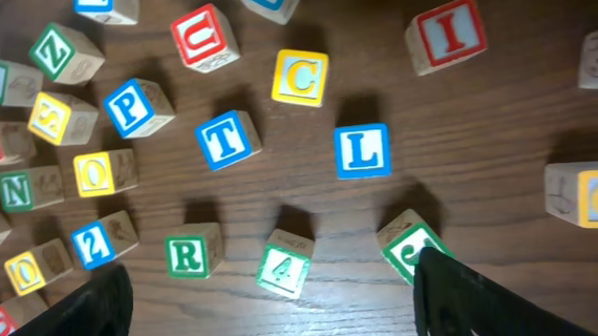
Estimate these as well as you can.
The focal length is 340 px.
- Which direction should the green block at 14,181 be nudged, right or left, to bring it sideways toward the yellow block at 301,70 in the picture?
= right
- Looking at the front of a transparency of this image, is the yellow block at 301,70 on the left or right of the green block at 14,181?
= right
